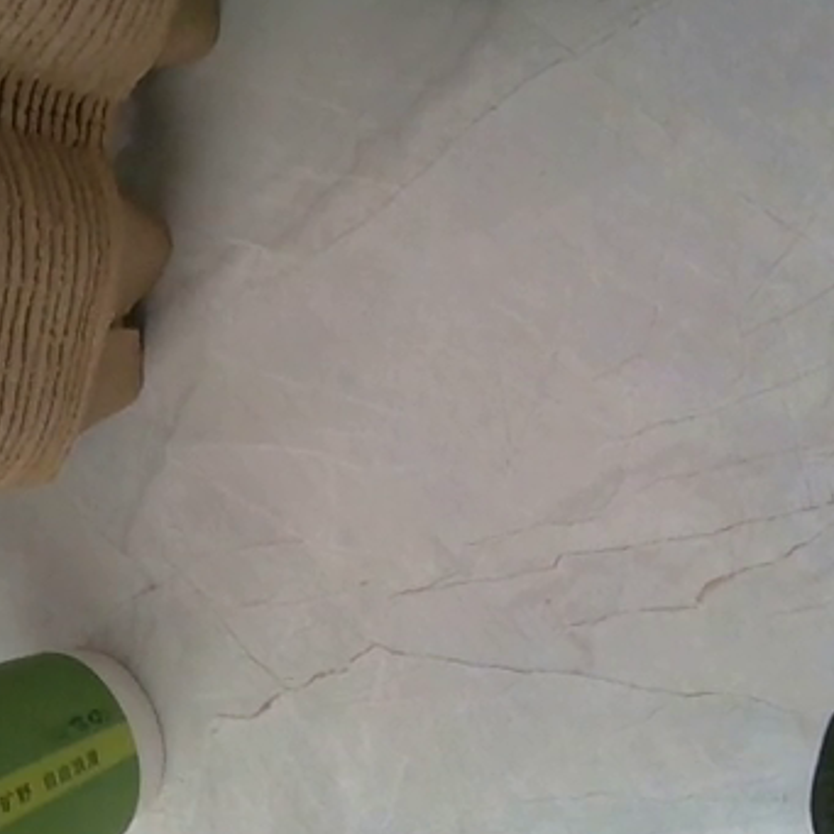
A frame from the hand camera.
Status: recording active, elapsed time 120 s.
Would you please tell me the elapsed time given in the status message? The elapsed time is 120 s.
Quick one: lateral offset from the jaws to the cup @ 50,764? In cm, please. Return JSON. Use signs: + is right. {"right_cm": -9.5}
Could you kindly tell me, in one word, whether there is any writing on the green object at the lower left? Yes
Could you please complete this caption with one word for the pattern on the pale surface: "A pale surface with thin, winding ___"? Veins
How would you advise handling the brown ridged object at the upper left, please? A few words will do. Gently, without crushing the ridges
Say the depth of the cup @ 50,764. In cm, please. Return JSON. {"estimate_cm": 26.9}
